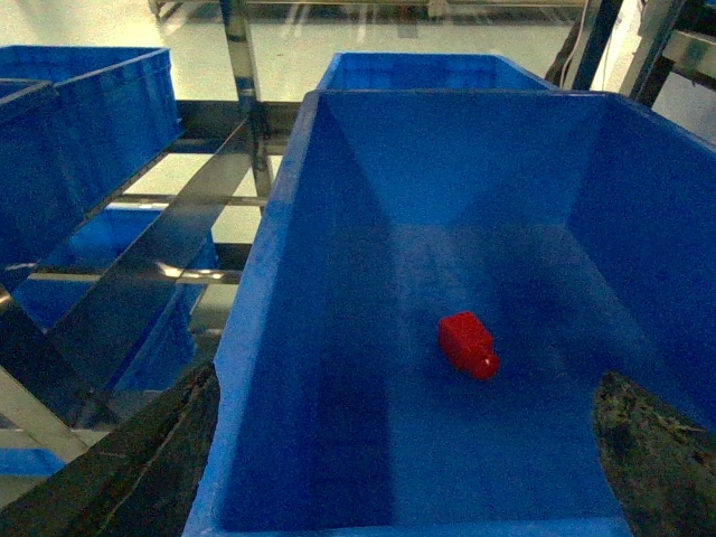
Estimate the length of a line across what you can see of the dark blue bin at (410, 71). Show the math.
True size ~ 34.3 cm
Opposite edges: (327, 71), (527, 71)
Size in the image = 527 - 327 = 200 px
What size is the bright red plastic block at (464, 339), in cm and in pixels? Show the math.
True size ~ 6.1 cm
Opposite edges: (448, 316), (490, 376)
Size in the image = sqrt((490 - 448)**2 + (376 - 316)**2) = 73 px
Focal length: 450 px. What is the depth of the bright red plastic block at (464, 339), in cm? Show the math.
Distance = focal length * true size / size in the image = 450 * 6.1 / 73 = 37.6 cm
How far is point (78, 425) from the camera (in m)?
0.364
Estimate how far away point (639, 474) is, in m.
0.085
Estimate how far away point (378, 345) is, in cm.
42.1
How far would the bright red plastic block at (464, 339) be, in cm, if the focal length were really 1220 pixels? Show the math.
Distance = focal length * true size / size in the image = 1220 * 6.1 / 73 = 101.9 cm
